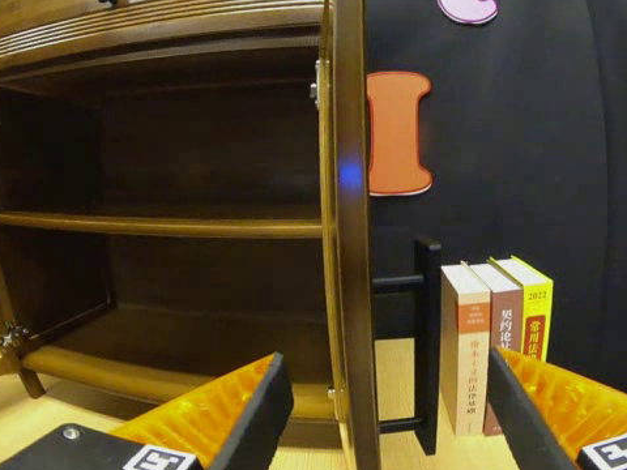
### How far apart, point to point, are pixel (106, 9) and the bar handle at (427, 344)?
Approximately 53.5cm.

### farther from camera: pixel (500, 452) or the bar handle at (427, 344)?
Pixel (500, 452).

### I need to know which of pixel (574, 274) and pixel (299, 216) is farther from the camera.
Pixel (574, 274).

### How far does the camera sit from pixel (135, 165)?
Approximately 86.3cm.

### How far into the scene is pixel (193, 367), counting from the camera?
Approximately 68.9cm.

